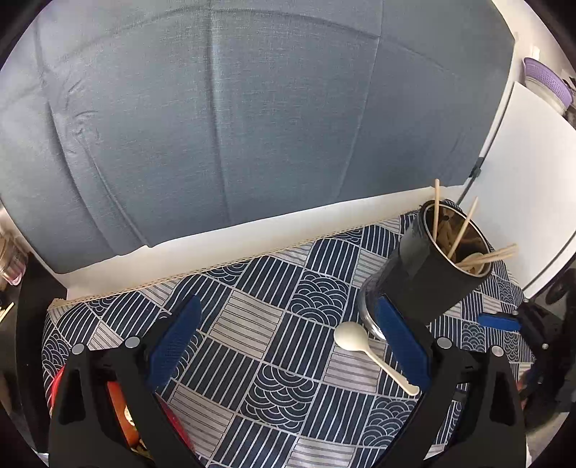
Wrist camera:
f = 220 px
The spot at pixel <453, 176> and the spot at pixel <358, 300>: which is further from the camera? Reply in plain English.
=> Comparing the spot at pixel <358, 300> and the spot at pixel <453, 176>, the more distant object is the spot at pixel <453, 176>.
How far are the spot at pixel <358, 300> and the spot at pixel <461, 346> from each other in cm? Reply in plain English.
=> The actual distance between the spot at pixel <358, 300> and the spot at pixel <461, 346> is close to 19.6 centimetres.
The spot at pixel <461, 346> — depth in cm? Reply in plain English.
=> The spot at pixel <461, 346> sits 22.5 centimetres from the camera.
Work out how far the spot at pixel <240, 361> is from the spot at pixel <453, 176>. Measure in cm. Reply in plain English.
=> A straight line from the spot at pixel <240, 361> to the spot at pixel <453, 176> would be 75.3 centimetres long.
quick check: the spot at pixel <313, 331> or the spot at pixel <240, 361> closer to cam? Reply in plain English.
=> Of the spot at pixel <313, 331> and the spot at pixel <240, 361>, the lower depth value goes to the spot at pixel <240, 361>.
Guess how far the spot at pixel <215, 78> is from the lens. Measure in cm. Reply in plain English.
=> The spot at pixel <215, 78> appears at a camera distance of 19.5 centimetres.
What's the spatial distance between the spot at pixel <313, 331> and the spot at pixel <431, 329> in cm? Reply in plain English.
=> The estimated distance from the spot at pixel <431, 329> to the spot at pixel <313, 331> is 17.7 centimetres.
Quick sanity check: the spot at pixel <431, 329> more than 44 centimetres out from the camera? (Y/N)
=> N
